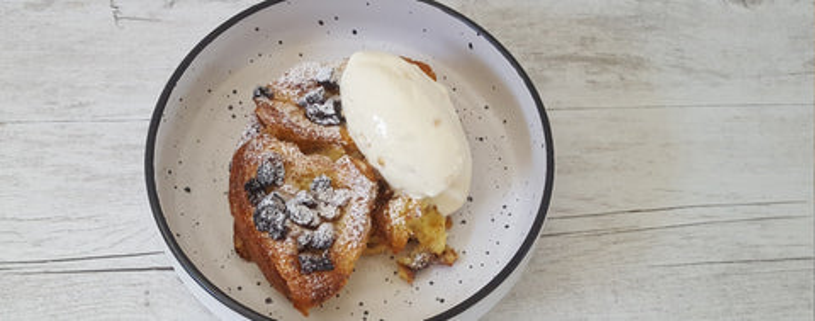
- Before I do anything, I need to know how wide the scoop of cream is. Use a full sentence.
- The width of the scoop of cream is 4.5 cm.
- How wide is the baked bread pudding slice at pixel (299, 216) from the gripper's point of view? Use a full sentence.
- To grasp the baked bread pudding slice at pixel (299, 216), the gripper must open about 6.7 cm.
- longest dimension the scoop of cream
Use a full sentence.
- In real life, the scoop of cream is about 8.2 cm long.
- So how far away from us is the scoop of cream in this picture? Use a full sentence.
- The z-distance from the camera to the scoop of cream is 50.3 cm.
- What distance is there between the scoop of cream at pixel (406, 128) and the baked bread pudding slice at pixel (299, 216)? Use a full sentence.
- A straight line from the scoop of cream at pixel (406, 128) to the baked bread pudding slice at pixel (299, 216) would be 6.0 cm long.
